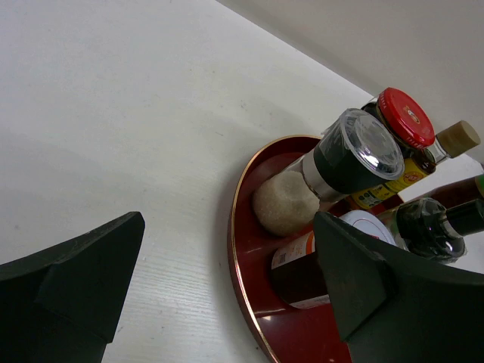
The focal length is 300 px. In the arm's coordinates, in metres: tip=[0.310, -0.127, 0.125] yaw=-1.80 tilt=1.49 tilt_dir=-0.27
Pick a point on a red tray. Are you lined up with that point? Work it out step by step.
Red tray: at (291, 336)
Going straight down, the gripper lands at: (159, 276)
Offset right in the image ~ 0.123 m
Offset up in the image ~ -0.035 m
Image right, in the arm's axes = (cos(yaw), sin(yaw)) = (cos(-1.80), sin(-1.80)) = (-0.227, -0.974)
Image up, in the arm's axes = (-sin(yaw), cos(yaw)) = (0.974, -0.227)
Move = offset right * image right + offset up * image up = 0.123 * (-0.227, -0.974) + (-0.035) * (0.974, -0.227) = (-0.062, -0.112) m
Goal = tip + move = (0.310, -0.127) + (-0.062, -0.112) = (0.248, -0.239) m
Distance to move = sqrt((-0.062)**2 + (-0.112)**2) = 0.128 m
Lined up (within 0.02 m)? 0.128 >= 0.02, so no
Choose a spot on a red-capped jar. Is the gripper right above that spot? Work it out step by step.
Red-capped jar: at (395, 109)
Going straight down, the gripper lands at: (159, 276)
Offset right in the image ~ 0.145 m
Offset up in the image ~ 0.129 m
Image right, in the arm's axes = (cos(yaw), sin(yaw)) = (cos(-1.80), sin(-1.80)) = (-0.227, -0.974)
Image up, in the arm's axes = (-sin(yaw), cos(yaw)) = (0.974, -0.227)
Move = offset right * image right + offset up * image up = 0.145 * (-0.227, -0.974) + 0.129 * (0.974, -0.227) = (0.093, -0.171) m
Goal = tip + move = (0.310, -0.127) + (0.093, -0.171) = (0.403, -0.298) m
Distance to move = sqrt(0.093**2 + (-0.171)**2) = 0.195 m
Lined up (within 0.02 m)? 0.195 >= 0.02, so no
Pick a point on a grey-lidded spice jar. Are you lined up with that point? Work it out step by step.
Grey-lidded spice jar: at (357, 156)
Going straight down, the gripper lands at: (159, 276)
Offset right in the image ~ 0.086 m
Offset up in the image ~ 0.058 m
Image right, in the arm's axes = (cos(yaw), sin(yaw)) = (cos(-1.80), sin(-1.80)) = (-0.227, -0.974)
Image up, in the arm's axes = (-sin(yaw), cos(yaw)) = (0.974, -0.227)
Move = offset right * image right + offset up * image up = 0.086 * (-0.227, -0.974) + 0.058 * (0.974, -0.227) = (0.037, -0.097) m
Goal = tip + move = (0.310, -0.127) + (0.037, -0.097) = (0.347, -0.224) m
Distance to move = sqrt(0.037**2 + (-0.097)**2) = 0.104 m
Lined up (within 0.02 m)? 0.104 >= 0.02, so no
